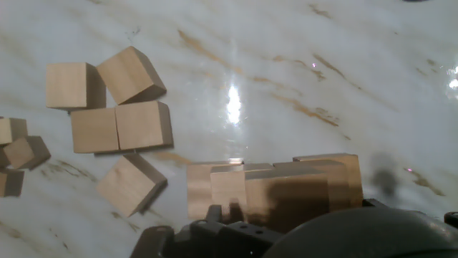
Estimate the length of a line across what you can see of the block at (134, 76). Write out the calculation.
Real span ≈ 5.9 cm
Endpoints: (110, 91), (153, 66)
Span in pixels = √((153 - 110)² + (91 - 66)²) = 50 px
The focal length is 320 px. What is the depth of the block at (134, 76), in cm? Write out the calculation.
Depth = focal length · real span / span in pixels = 320 · 5.9 / 50 = 37.8 cm
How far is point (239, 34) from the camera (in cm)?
40.8
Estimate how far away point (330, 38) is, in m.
0.403
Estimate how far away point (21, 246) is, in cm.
41.1
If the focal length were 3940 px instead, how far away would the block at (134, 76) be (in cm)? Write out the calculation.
Depth = focal length · real span / span in pixels = 3940 · 5.9 / 50 = 464.9 cm
